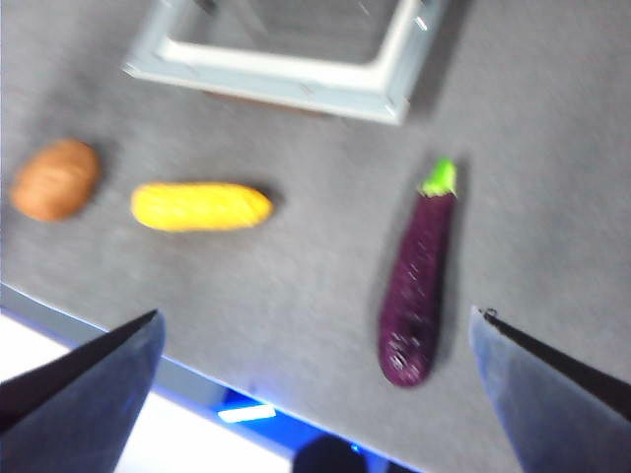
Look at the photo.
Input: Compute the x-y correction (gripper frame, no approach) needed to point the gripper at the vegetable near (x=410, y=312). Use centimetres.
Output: 6.2 cm to the right, then 9.4 cm down.
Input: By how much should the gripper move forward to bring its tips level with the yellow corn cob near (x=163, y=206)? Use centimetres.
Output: 26.3 cm.
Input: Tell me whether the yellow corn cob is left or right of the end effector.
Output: Left.
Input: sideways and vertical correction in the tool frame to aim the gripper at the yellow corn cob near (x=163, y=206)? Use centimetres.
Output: 14.1 cm to the left, then 4.7 cm down.
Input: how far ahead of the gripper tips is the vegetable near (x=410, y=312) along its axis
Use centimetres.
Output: 15.9 cm.
